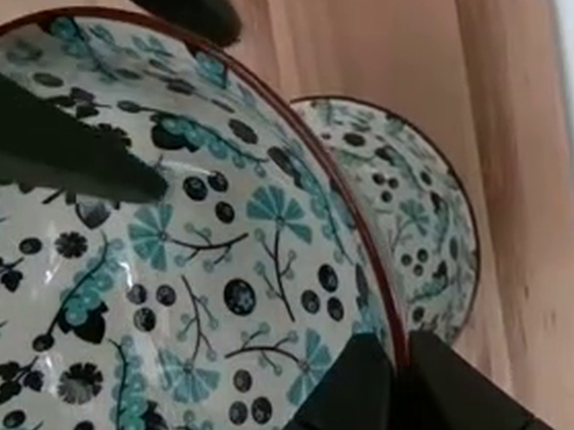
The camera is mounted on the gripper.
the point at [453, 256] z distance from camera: 23.3 centimeters
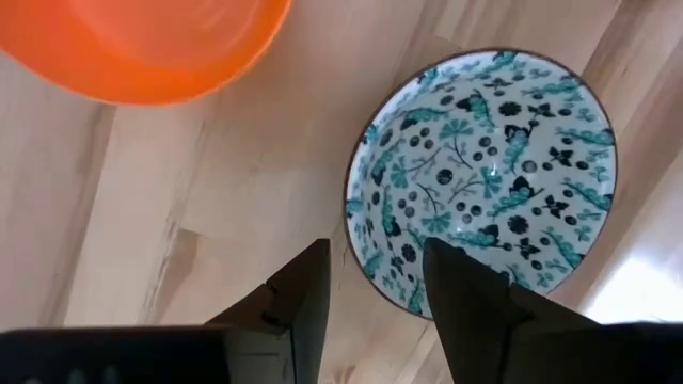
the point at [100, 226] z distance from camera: 18.5 centimeters
